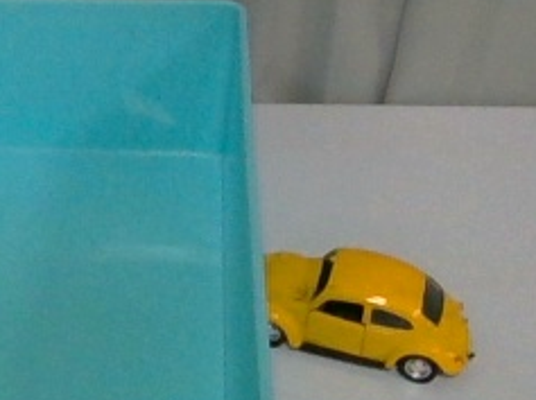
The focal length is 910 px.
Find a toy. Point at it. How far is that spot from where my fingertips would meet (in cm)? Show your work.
Where the fingertips would meet: pixel (257, 271), depth: about 10.2 cm
Toy: pixel (367, 310), depth: about 39.9 cm
Forward = object depth - fingertip depth = 39.9 - 10.2 = 29.7 cm
Right of the fingertips: about 7.5 cm
Down from the fingertips: about 8.0 cm
Straight-line distance = sqrt(forward^2 + right^2 + down^2) = sqrt(29.7^2 + 7.5^2 + 8.0^2) = 31.7 cm
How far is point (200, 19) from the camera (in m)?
0.504
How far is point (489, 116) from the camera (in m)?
0.601
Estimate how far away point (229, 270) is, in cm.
44.9
